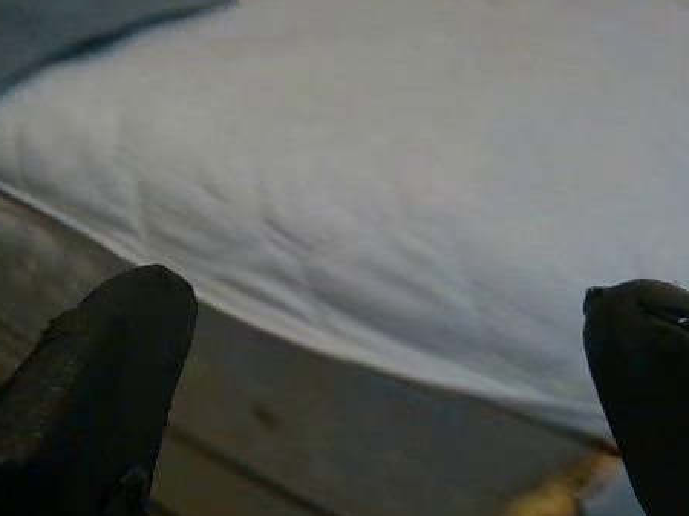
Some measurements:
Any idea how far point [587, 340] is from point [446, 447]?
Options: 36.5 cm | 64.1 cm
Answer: 36.5 cm
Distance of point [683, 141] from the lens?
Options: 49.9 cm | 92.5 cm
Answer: 49.9 cm
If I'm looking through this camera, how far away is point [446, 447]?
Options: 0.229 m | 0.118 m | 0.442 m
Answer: 0.442 m
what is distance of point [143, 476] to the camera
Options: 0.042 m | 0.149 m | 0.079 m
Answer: 0.079 m
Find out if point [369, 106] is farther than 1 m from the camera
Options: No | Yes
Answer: No
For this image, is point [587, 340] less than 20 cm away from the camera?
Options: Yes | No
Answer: Yes
